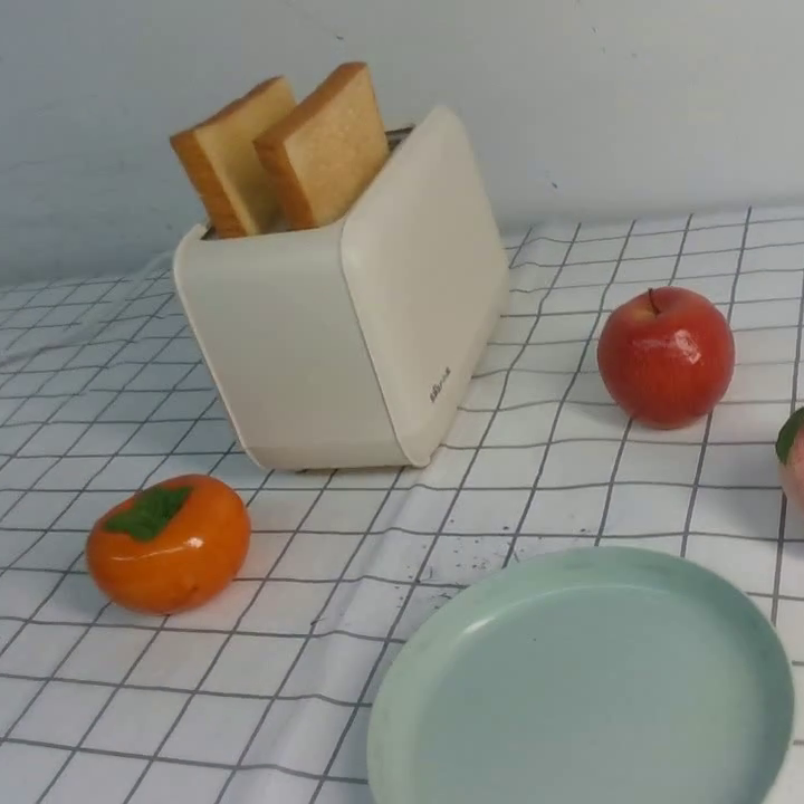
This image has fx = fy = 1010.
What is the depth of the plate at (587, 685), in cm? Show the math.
Physical size ≈ 18.2 cm
Opposite edges: (386, 675), (790, 675)
Apparent size = 790 − 386 = 404 px
Distance from the camera = focal length × physical size / apparent size = 1010 × 18.2 / 404 = 45.5 cm
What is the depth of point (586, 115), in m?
0.820
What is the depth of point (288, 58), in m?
0.859
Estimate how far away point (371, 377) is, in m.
0.569
